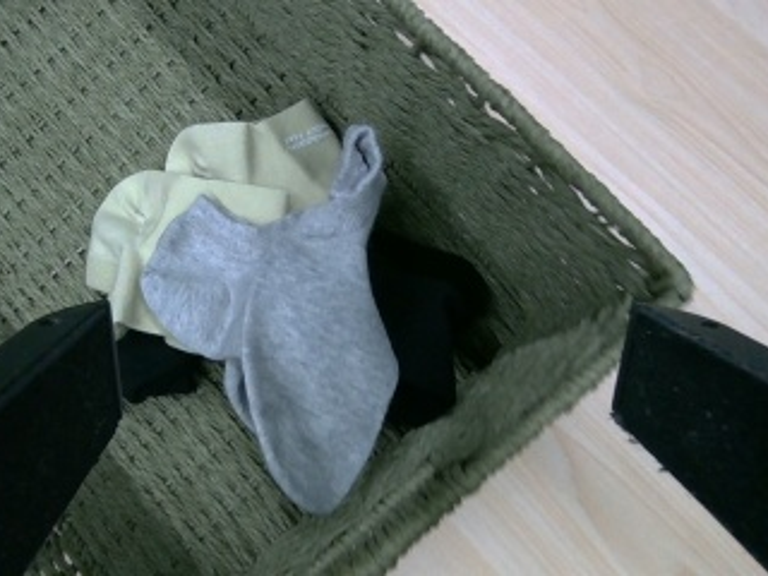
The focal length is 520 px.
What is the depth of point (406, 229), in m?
0.27
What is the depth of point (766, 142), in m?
0.27
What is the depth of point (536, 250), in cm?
20.2
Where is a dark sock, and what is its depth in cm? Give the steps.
Position in the image: (157, 366)
Opposite edges: (158, 337), (158, 394)
Size in the image = 394 − 337 = 57 px
Actual size ≈ 2.7 cm
Depth = focal length × actual size ÷ size in the image = 520 × 2.7 ÷ 57 = 24.6 cm
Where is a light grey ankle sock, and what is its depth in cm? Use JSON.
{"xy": [255, 291], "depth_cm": 22.1}
